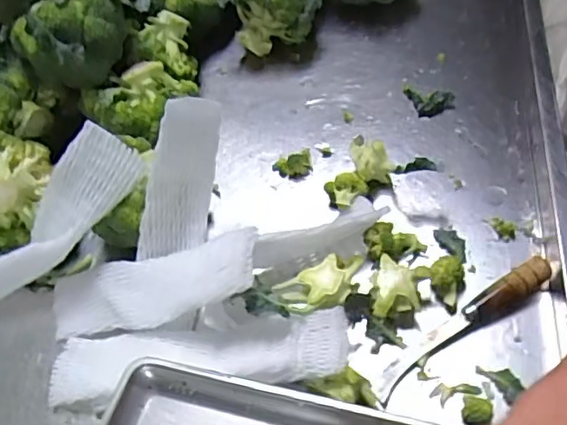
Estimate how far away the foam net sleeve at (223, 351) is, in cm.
53.0
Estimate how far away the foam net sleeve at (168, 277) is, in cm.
54.7
